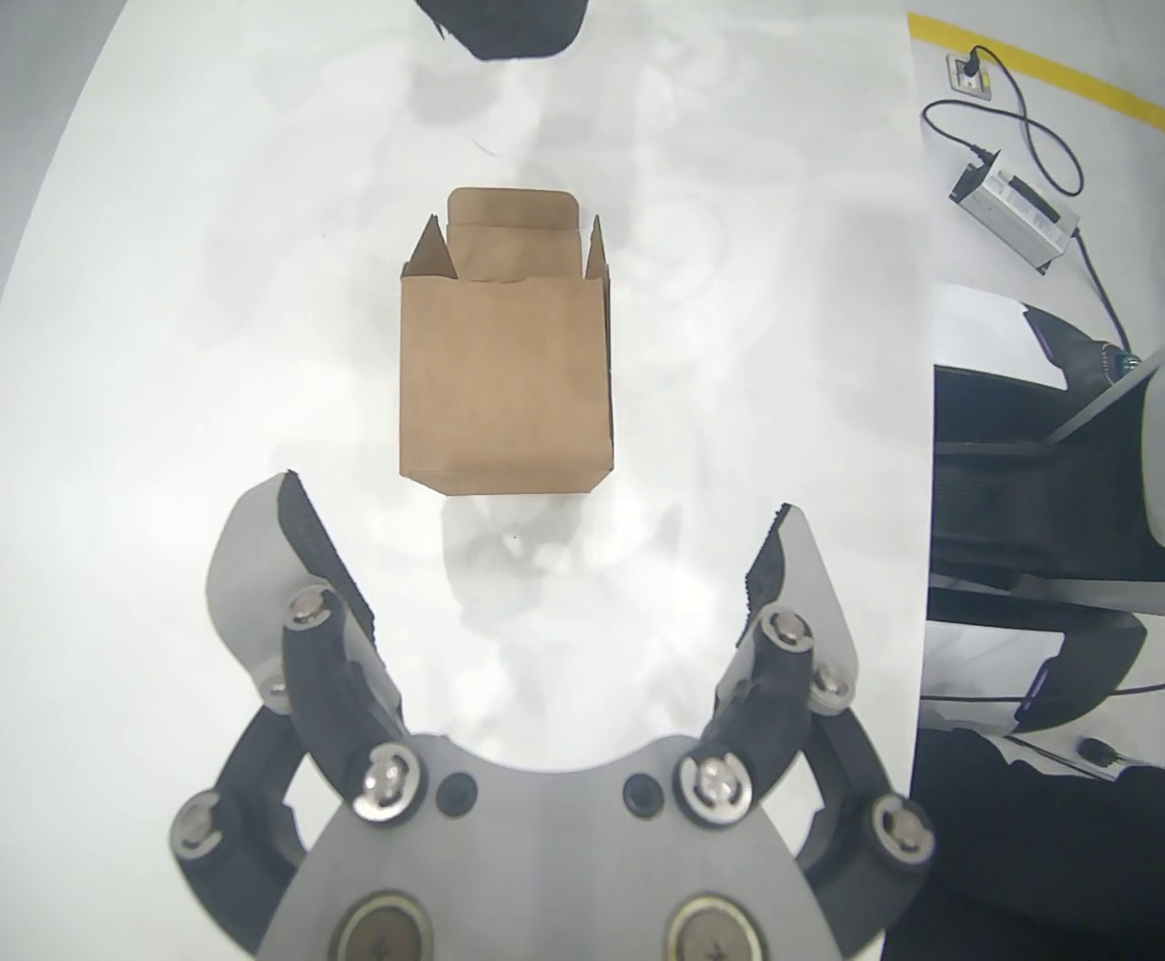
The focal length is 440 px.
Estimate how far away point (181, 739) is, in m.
0.217
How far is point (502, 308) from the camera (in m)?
0.173
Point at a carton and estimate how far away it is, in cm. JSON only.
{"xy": [505, 383], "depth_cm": 16.9}
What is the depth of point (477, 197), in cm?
25.8
